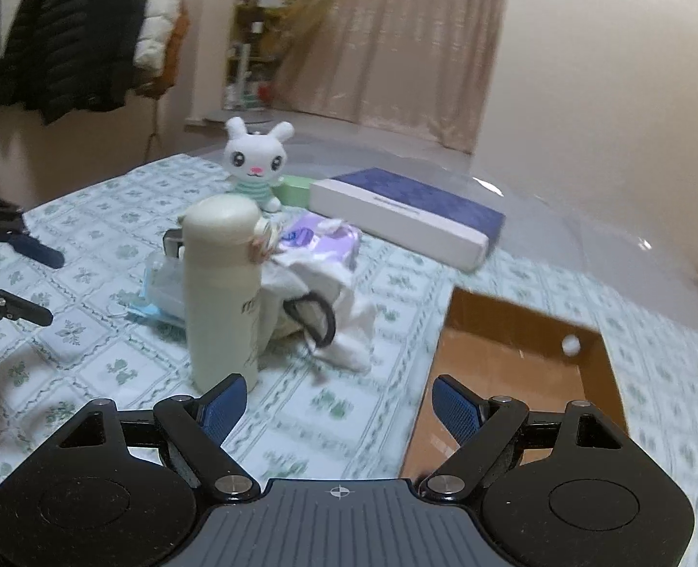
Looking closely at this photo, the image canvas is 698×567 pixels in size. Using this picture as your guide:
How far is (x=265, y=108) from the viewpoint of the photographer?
214.1 cm

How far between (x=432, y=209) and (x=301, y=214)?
26.0 centimetres

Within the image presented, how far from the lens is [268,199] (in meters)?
0.692

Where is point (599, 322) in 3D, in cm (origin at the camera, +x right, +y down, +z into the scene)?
(43.7, 6.4, 52.0)

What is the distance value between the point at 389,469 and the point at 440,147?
6.145ft

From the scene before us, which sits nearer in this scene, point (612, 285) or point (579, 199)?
point (612, 285)

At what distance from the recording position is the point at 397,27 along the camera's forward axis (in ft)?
5.742

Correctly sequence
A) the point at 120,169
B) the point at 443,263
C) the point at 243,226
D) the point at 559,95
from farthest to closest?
the point at 120,169, the point at 559,95, the point at 443,263, the point at 243,226

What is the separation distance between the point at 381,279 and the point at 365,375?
199 mm

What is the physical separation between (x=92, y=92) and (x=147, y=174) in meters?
0.476

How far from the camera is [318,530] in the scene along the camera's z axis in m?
0.043

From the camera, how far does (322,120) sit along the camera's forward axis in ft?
6.681

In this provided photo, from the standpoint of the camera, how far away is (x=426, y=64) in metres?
1.815

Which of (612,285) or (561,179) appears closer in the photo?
(612,285)

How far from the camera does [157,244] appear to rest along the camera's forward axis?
0.524 meters

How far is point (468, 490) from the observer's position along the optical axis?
0.052m

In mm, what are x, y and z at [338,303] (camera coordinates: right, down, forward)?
(-10, 19, 348)

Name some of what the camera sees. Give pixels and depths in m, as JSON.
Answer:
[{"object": "bunny", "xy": [255, 163], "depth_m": 0.621}]
